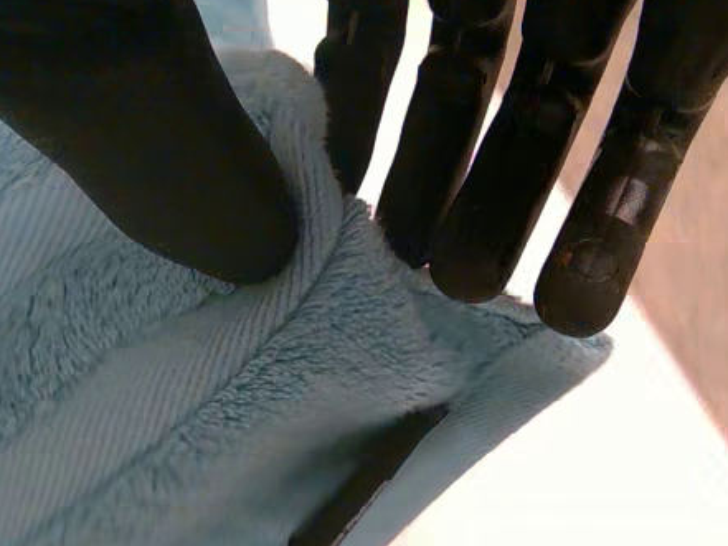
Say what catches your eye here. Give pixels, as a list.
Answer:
- dark label (357, 495)

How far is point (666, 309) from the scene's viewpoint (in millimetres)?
626

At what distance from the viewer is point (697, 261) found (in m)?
0.600

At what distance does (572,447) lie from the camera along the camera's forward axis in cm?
44.8

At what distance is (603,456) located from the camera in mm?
466

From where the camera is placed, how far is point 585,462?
0.447 metres

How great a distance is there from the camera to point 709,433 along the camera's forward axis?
22.97 inches

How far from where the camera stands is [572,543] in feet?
1.275

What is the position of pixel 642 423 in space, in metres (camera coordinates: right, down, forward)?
(0.232, 0.125, 0.529)

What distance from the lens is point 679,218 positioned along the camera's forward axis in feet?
1.981

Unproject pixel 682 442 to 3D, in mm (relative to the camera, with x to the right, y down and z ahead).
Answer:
(278, 148, 552)
